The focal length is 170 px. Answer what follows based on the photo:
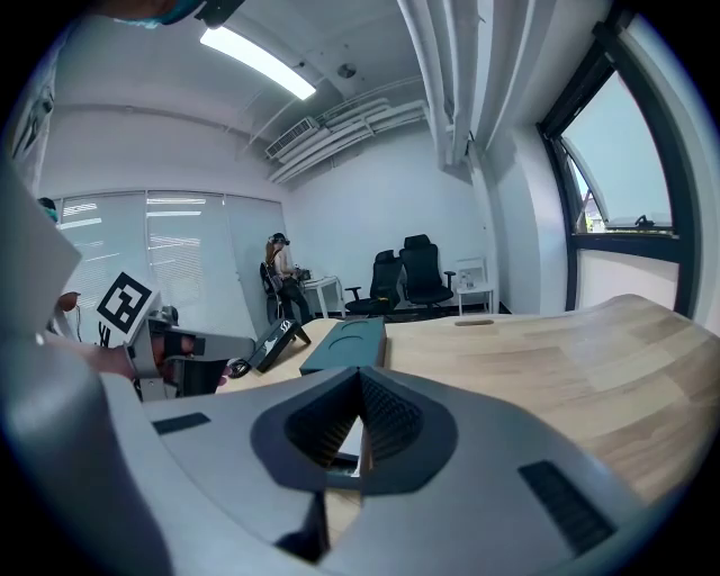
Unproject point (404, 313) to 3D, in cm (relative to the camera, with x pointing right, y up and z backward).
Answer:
(65.8, -43.3, -250.2)

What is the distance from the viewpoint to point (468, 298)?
6.972ft

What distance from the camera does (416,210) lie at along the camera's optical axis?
2184 millimetres

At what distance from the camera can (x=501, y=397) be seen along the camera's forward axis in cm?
19.5

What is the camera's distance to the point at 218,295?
200.8 centimetres

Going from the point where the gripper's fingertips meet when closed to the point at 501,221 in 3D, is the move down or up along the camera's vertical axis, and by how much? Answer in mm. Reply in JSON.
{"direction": "up", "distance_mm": 771}

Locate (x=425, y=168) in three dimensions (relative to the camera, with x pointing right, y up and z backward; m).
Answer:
(0.901, 1.624, -2.003)

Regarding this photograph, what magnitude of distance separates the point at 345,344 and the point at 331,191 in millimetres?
2924

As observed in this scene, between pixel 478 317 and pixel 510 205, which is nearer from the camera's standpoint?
pixel 478 317

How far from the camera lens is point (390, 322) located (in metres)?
2.377

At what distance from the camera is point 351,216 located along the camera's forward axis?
260.2cm

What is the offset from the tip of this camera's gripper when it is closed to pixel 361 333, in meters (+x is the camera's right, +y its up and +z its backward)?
(0.009, -0.069, -0.307)

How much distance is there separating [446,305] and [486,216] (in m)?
1.285

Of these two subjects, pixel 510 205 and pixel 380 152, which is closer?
pixel 510 205

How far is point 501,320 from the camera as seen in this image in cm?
42.2

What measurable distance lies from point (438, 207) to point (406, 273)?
1008 mm

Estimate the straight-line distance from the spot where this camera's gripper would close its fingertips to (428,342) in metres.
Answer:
0.386

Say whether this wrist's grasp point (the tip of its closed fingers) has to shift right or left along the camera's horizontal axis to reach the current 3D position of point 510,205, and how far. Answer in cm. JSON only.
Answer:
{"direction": "right", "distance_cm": 143.4}

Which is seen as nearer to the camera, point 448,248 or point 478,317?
point 478,317

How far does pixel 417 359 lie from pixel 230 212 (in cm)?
311.4

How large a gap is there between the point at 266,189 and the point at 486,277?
3859 millimetres

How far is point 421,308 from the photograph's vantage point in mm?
2399

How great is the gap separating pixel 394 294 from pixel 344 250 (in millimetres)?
1233

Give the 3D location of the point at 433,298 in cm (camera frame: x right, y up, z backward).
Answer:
(78.9, -15.1, -175.4)

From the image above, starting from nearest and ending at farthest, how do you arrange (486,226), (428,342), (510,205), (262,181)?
1. (428,342)
2. (510,205)
3. (486,226)
4. (262,181)

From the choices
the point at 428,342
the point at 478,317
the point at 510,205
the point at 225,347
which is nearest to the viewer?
the point at 225,347

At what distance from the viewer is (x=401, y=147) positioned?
206.9cm
